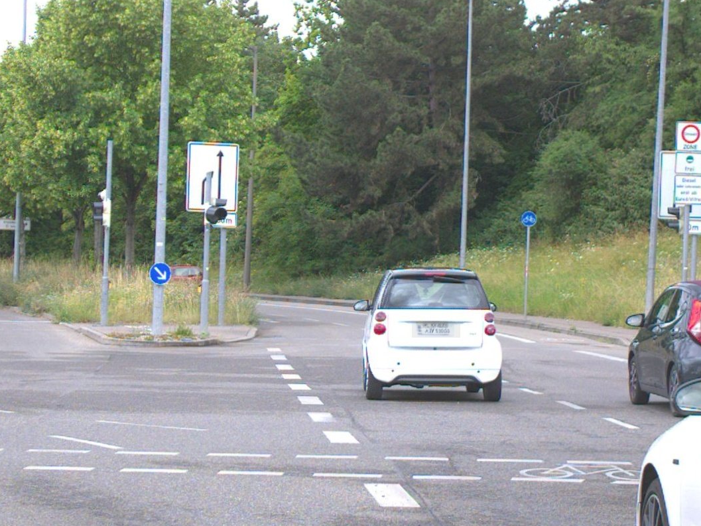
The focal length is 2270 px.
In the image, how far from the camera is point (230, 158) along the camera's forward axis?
53330 millimetres

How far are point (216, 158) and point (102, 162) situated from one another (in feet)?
27.3

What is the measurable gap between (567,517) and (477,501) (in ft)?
3.65

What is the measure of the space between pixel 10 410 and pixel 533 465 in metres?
7.40

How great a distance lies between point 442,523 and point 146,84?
164ft

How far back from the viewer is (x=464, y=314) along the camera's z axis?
25.8 meters

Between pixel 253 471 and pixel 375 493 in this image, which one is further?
pixel 253 471

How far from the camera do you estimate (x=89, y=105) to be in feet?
202

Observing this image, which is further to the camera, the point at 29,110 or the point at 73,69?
the point at 29,110

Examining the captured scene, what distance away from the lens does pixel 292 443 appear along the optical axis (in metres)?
19.3

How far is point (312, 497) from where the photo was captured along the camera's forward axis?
1469 cm

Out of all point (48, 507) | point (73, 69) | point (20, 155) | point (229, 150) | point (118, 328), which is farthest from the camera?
point (20, 155)

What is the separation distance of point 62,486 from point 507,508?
2979 millimetres

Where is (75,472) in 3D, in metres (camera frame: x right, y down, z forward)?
(-1.95, 1.48, 16.10)

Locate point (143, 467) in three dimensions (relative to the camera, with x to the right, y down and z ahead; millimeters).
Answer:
(-1520, 1490, 16638)

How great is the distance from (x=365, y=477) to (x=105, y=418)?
651 centimetres

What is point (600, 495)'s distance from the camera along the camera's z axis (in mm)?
15229

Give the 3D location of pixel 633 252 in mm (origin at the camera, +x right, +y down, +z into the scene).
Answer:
(9513, -351, 76912)

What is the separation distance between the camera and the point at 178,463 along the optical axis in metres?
16.9

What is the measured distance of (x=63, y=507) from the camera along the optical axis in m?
13.6

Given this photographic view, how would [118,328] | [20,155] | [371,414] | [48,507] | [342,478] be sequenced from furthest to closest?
[20,155] → [118,328] → [371,414] → [342,478] → [48,507]

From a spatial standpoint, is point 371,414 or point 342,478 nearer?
point 342,478

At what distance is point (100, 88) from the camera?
61805 mm
